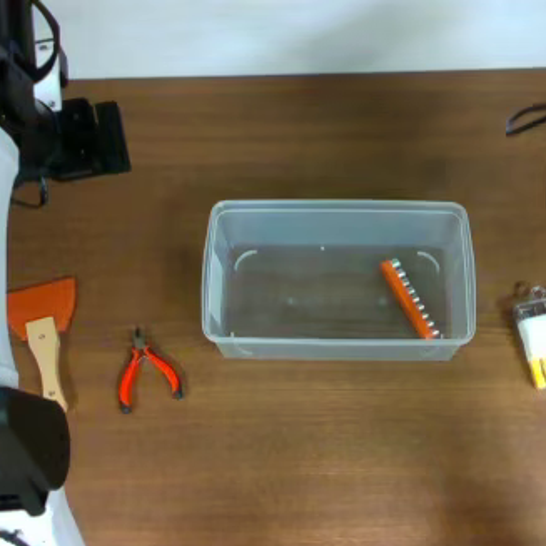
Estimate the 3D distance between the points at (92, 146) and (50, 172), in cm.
4.5
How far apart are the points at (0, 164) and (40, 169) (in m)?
0.16
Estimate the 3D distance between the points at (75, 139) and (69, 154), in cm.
1.5
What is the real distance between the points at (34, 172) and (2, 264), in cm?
19.0
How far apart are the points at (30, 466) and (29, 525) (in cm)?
8.1
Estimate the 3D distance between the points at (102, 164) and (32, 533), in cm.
32.6
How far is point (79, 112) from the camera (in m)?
0.69
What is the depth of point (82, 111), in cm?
68.8
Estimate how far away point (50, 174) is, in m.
0.69
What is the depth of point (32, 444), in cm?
48.9
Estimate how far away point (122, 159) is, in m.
0.71
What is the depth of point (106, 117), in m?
0.71
